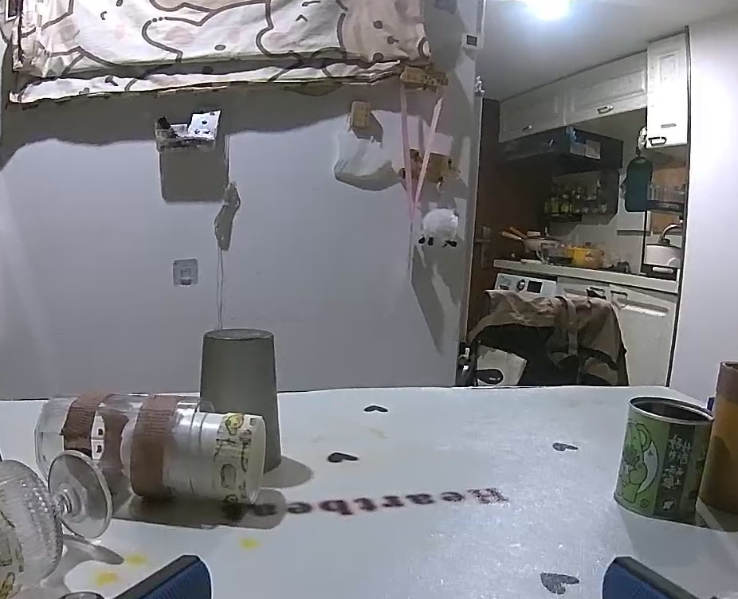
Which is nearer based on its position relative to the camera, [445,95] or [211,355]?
[211,355]

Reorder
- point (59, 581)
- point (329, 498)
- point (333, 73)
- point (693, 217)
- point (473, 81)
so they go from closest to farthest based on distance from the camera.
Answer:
1. point (59, 581)
2. point (329, 498)
3. point (333, 73)
4. point (473, 81)
5. point (693, 217)

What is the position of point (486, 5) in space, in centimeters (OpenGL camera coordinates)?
(45.0, 123.4, -221.7)

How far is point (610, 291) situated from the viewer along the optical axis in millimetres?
2527

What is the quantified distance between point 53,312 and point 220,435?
102.5cm

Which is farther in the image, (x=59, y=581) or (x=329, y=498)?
(x=329, y=498)

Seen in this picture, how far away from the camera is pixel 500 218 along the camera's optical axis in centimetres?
372.1

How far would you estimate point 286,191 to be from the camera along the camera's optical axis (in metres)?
1.331

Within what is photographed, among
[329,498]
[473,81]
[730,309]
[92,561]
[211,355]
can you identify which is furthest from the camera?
[730,309]

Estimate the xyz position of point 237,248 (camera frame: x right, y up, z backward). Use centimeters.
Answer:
(-29.4, 12.1, -131.8)

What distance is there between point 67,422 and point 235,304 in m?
0.940

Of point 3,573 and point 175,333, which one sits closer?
point 3,573

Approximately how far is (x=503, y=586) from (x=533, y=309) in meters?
1.205

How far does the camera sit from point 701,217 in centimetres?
196.5

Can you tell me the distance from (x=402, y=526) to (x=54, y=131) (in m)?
1.214

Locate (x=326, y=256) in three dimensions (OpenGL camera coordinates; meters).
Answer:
(-0.097, 0.099, -1.368)

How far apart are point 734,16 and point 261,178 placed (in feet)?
5.836

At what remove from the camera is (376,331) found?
4.631 ft

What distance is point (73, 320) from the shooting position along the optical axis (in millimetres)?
1234

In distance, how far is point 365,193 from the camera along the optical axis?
4.512ft

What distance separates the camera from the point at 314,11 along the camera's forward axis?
127.6 cm

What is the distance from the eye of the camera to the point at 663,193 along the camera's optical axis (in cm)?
228.8

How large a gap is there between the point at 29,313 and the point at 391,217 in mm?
866
